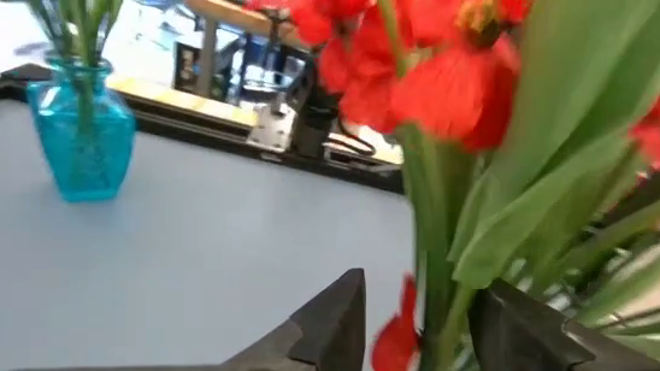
**Question:** What's the sideways correction so the jaws line up with the green stem near (464,295)? Roughly is fine.
**Answer:** 10 mm to the right to line up with the green stem near (464,295).

